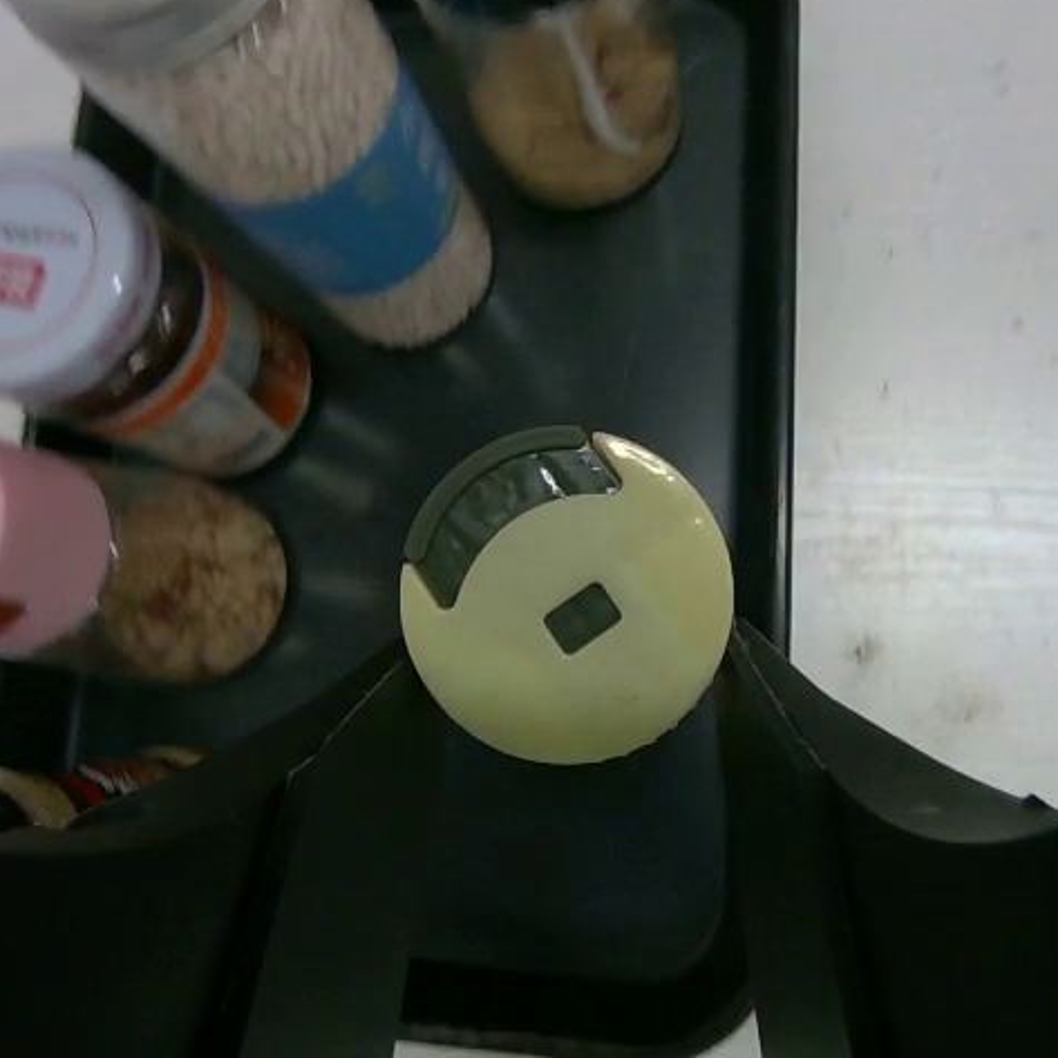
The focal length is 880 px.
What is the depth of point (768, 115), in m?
0.272
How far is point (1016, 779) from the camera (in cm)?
24.3
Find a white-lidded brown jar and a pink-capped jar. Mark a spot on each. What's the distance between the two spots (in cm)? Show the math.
White-lidded brown jar: at (48, 291), depth ≈ 20.0 cm
Pink-capped jar: at (41, 555), depth ≈ 18.7 cm
Offset in the image plane ≈ 6.1 cm
Depth offset = 20.0 − 18.7 = 1.3 cm
Total distance = √(offset in the image plane² + depth offset²) = √(6.1² + 1.3²) = 6.2 cm
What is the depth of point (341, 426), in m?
0.288
